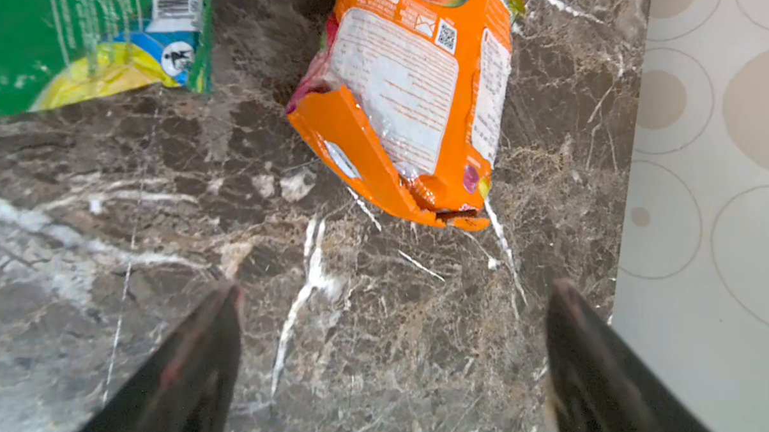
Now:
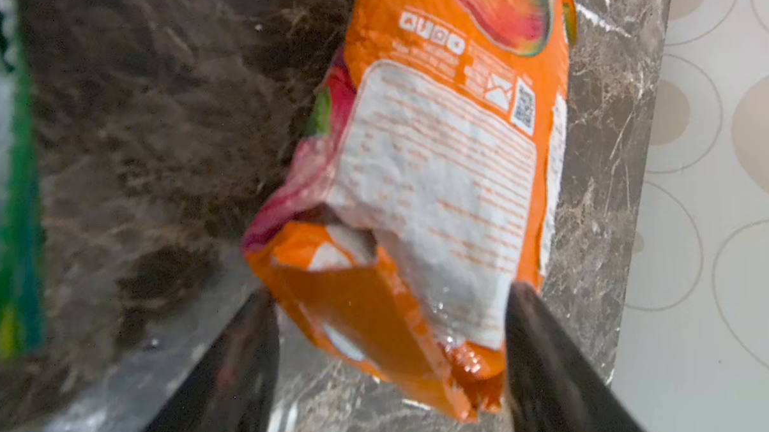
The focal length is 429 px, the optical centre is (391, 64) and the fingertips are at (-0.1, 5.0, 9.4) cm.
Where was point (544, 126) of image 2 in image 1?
[470, 52]
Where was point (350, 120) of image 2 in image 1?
[336, 39]
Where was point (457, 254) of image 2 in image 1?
[399, 111]
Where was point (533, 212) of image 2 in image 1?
[458, 101]
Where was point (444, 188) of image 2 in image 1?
[388, 74]
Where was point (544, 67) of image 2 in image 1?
[467, 16]
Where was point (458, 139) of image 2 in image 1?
[397, 49]
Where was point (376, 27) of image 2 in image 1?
out of view
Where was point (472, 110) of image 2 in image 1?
[407, 34]
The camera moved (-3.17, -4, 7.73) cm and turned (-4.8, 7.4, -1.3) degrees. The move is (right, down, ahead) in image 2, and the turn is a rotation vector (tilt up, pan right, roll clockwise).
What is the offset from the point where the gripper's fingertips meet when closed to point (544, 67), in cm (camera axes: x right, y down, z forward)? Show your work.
In image 1: (467, 16)
Lens distortion: small
Corrected for the turn = (467, 16) rotated by (4.8, -7.4, 1.3) degrees = (413, -19)
Parallax in x = 413 − 544 = -131 px
Pixels from centre = 413 − 391 = 22 px
Depth = (focal length × move right − pixels from centre × move ahead) / parallax = (429 × (-3.17) − 22 × 7.73) / (-131) = (-1359.93 − 170.06) / (-131) = -1529.99 / (-131) = 11.7 cm
Right of the camera = (x − centre x) × depth / focal length = (544 − 391) × 11.7 / 429 = 4.2 cm
Down from the camera = (y − centre y) × depth / focal length = (67 − 64) × 11.7 / 429 = 0.1 cm
From the fingertips = (right, down, depth) − fingertips = (4.2, 0.1, 11.7) − (-0.1, 5.0, 9.4) = (4.3, -4.9, 2.3) cm
Between the fingers? no
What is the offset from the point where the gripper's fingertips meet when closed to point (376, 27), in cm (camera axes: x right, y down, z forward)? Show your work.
In image 1: out of view, so can't triangulate
Depth by eye ≈ 8.8 cm
Right of the camera = (x − centre x) × depth / focal length = (376 − 391) × 8.8 / 429 = -0.3 cm
Down from the camera = (y − centre y) × depth / focal length = (27 − 64) × 8.8 / 429 = -0.8 cm
From the fingertips = (right, down, depth) − fingertips = (-0.3, -0.8, 8.8) − (-0.1, 5.0, 9.4) = (-0.2, -5.8, -0.6) cm
Between the fingers? no
